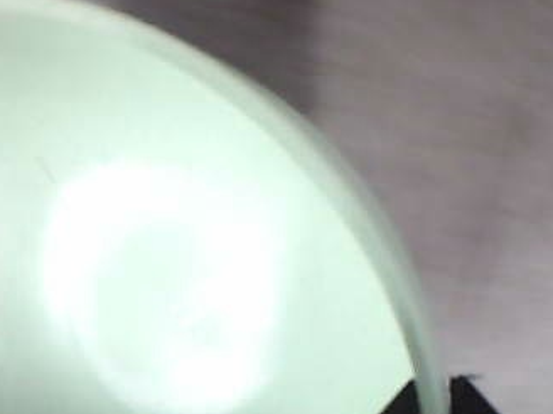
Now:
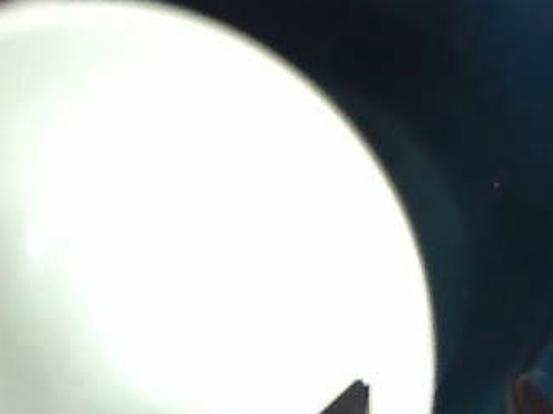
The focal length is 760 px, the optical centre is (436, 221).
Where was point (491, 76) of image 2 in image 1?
out of view
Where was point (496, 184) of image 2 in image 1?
out of view
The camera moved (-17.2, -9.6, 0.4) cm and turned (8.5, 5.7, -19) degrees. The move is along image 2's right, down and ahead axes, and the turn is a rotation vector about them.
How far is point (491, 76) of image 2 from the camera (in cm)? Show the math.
Same point in image 1: out of view, so can't triangulate
Depth ≈ 18.8 cm
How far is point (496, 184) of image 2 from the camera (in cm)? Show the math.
Same point in image 1: out of view, so can't triangulate
Depth ≈ 19.0 cm
